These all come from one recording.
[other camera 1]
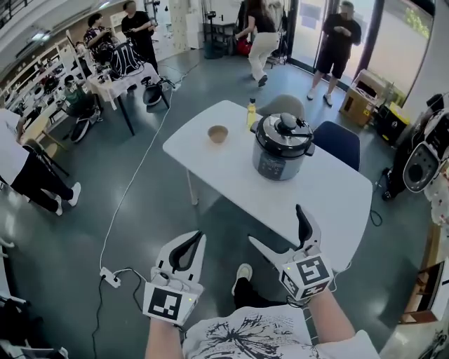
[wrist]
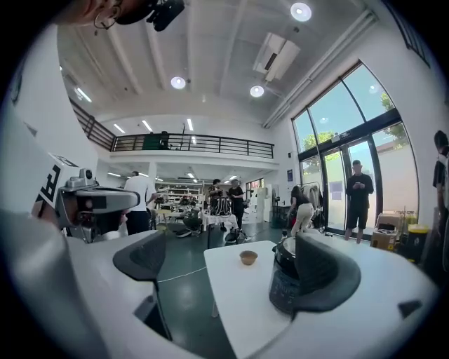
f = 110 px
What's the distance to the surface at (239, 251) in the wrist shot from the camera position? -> 2.8 feet.
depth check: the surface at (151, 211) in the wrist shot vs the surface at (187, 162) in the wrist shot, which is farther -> The surface at (187, 162) in the wrist shot.
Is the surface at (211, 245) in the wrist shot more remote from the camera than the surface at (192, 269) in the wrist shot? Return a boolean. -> True
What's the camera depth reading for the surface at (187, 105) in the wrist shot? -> 16.8 feet.
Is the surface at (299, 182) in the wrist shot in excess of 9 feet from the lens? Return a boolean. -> True
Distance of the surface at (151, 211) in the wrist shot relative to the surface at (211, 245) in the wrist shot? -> 5.9 feet.
